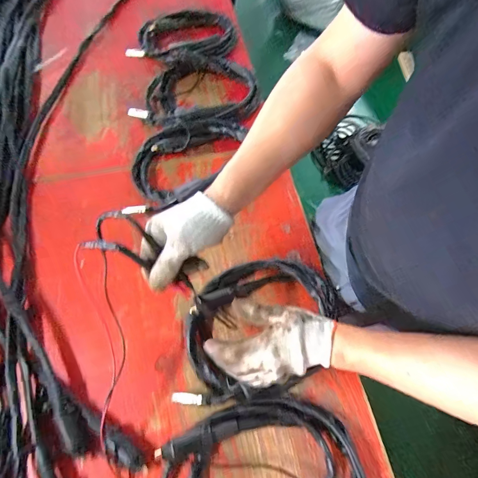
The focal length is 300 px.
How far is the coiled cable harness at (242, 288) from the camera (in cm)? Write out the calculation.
Endpoints: (186, 318), (335, 318)
Physical span ≈ 27.6 cm
Apparent span = 335 - 186 = 149 px
Distance from the camera = focal length × physical span / apparent span = 300 × 27.6 / 149 = 55.6 cm
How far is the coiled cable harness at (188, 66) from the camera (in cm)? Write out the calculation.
Endpoints: (128, 109), (259, 101)
Physical span ≈ 35.5 cm
Apparent span = √((259 - 128)² + (109 - 101)²) = 131 px
Distance from the camera = focal length × physical span / apparent span = 300 × 35.5 / 131 = 81.3 cm
